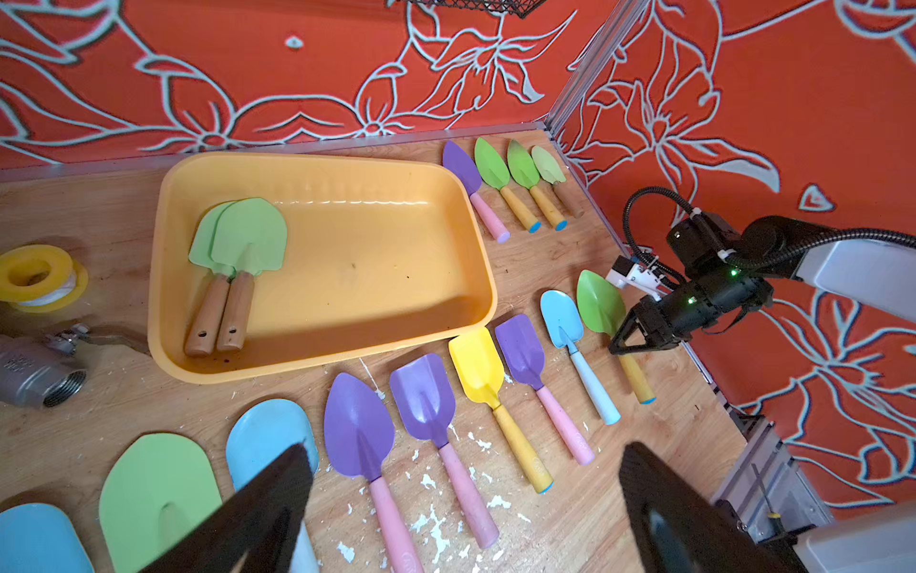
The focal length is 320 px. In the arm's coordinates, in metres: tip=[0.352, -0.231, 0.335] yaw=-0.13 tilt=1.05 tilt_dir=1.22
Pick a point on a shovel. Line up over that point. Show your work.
Shovel: at (421, 388)
Going straight down, the gripper lands at: (361, 474)
Gap right in the image ≈ 0.057 m
Gap up in the image ≈ 0.084 m
Image right, in the arm's axes = (cos(yaw), sin(yaw)) = (cos(-0.13), sin(-0.13)) = (0.992, -0.130)
Image up, in the arm's axes = (-sin(yaw), cos(yaw)) = (0.130, 0.992)
Move = gap right × image right + gap up × image up = 0.057 × (0.992, -0.130) + 0.084 × (0.130, 0.992) = (0.067, 0.076) m
Goal = tip + move = (0.352, -0.231) + (0.067, 0.076) = (0.419, -0.155) m
Distance to move = √(0.067² + 0.076²) = 0.101 m
Lined up to begin with (within 0.02 m)? 0.101 ≥ 0.02, so no
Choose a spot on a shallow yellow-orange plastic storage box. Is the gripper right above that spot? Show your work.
Shallow yellow-orange plastic storage box: at (383, 281)
Going straight down, the gripper lands at: (361, 474)
Gap right in the image ≈ -0.003 m
Gap up in the image ≈ 0.219 m
Image right, in the arm's axes = (cos(yaw), sin(yaw)) = (cos(-0.13), sin(-0.13)) = (0.992, -0.130)
Image up, in the arm's axes = (-sin(yaw), cos(yaw)) = (0.130, 0.992)
Move = gap right × image right + gap up × image up = -0.003 × (0.992, -0.130) + 0.219 × (0.130, 0.992) = (0.025, 0.218) m
Goal = tip + move = (0.352, -0.231) + (0.025, 0.218) = (0.377, -0.013) m
Distance to move = √(0.025² + 0.218²) = 0.219 m
Lined up (within 0.02 m)? 0.219 ≥ 0.02, so no
